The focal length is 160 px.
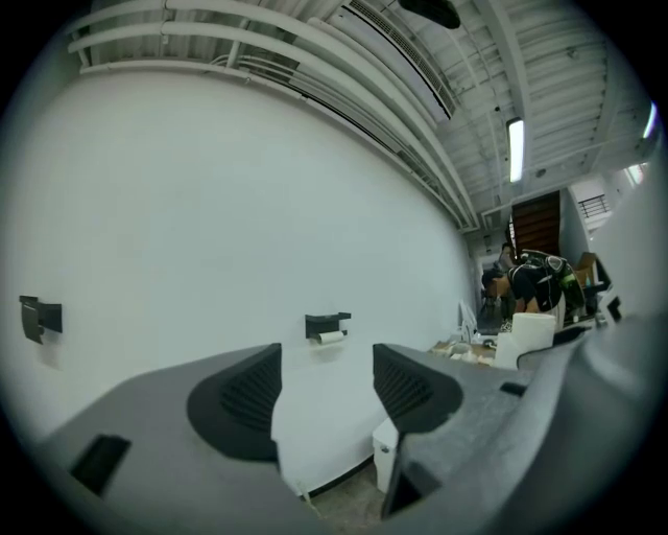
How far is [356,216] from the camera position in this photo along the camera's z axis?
91.8 cm

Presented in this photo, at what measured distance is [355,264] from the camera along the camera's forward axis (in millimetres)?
829

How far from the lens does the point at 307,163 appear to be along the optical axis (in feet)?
2.567

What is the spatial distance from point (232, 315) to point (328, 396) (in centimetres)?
53.0

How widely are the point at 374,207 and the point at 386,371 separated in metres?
1.124

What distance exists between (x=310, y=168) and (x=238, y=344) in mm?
895

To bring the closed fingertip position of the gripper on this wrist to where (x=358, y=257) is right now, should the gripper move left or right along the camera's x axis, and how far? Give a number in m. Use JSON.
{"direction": "right", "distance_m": 0.127}

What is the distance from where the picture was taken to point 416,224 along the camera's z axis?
4.830 feet

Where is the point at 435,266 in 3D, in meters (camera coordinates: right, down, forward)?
(1.134, -0.002, 1.575)

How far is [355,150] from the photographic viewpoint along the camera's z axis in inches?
43.69

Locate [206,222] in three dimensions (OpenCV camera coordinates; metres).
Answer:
(-0.452, -0.160, 0.457)

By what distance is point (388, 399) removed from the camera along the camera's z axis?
0.074m

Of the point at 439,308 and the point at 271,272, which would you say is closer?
the point at 271,272

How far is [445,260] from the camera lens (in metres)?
1.851

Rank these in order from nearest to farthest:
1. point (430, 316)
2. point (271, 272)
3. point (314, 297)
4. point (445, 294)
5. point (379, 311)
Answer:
point (271, 272) < point (314, 297) < point (379, 311) < point (430, 316) < point (445, 294)

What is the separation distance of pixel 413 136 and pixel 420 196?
0.835 m

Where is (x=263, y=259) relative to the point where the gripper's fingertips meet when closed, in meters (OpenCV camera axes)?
(-0.270, -0.081, 0.447)

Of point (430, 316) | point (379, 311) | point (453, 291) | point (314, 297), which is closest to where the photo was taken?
point (314, 297)

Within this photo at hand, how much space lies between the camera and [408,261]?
3.916 ft

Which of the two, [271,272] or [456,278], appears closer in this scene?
[271,272]

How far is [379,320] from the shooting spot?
85.6 centimetres

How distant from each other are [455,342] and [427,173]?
1.945 metres

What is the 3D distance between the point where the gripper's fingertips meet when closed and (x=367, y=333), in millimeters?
756

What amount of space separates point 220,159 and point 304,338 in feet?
2.727

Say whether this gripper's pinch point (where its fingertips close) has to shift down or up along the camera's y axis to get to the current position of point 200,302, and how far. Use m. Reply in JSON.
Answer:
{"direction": "down", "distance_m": 0.059}

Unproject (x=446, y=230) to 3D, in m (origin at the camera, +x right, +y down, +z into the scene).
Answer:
(1.862, -0.611, 2.254)

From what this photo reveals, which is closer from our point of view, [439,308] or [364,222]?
[364,222]
